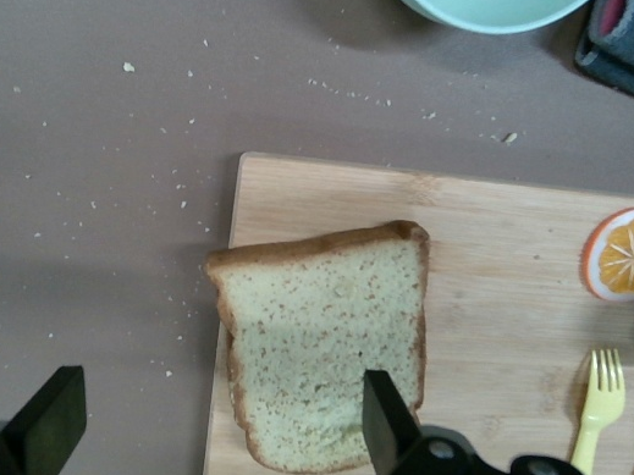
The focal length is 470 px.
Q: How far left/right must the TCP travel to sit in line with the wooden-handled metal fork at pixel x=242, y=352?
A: Not found.
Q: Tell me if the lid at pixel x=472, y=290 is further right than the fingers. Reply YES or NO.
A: Not visible.
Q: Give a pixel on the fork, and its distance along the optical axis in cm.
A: x=595, y=402, 28.8 cm
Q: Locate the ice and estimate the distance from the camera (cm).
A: Not in frame.
